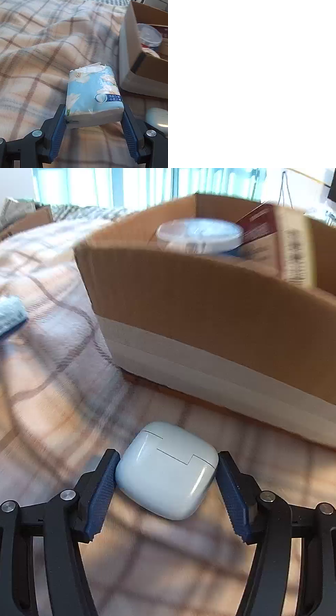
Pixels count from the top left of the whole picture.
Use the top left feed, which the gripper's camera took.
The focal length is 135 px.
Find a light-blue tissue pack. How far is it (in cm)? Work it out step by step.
Pixel: (93, 96)
Endpoints: (66, 100), (118, 90)
Size in the image = √((118 - 66)² + (100 - 90)²) = 53 px
Physical size ≈ 4.8 cm
Distance from the camera = focal length × physical size / size in the image = 135 × 4.8 / 53 = 12.2 cm
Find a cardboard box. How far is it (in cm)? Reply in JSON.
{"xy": [155, 81], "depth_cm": 19.7}
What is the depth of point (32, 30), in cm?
23.9
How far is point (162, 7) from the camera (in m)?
1.735
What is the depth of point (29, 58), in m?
0.166
